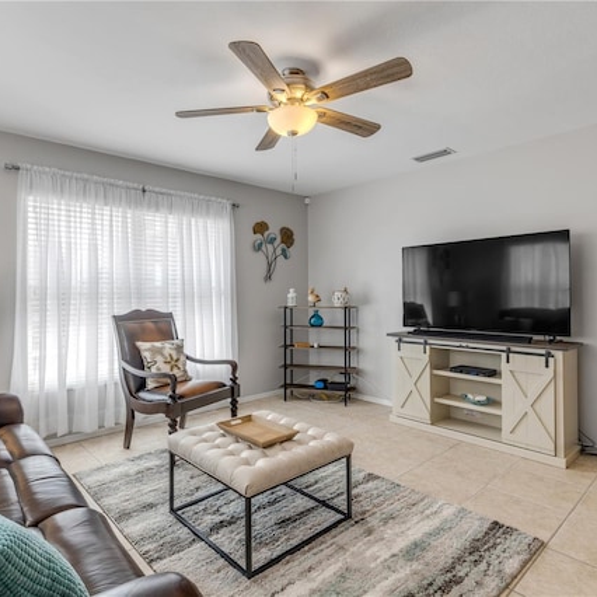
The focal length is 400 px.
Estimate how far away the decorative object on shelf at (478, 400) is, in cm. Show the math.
Endpoints: (462, 398), (492, 401)
Real span ~ 25.7 cm
Span in pixels = sqrt((492 - 462)**2 + (401 - 398)**2) = 30 px
Depth = focal length * real span / span in pixels = 400 * 25.7 / 30 = 342.7 cm
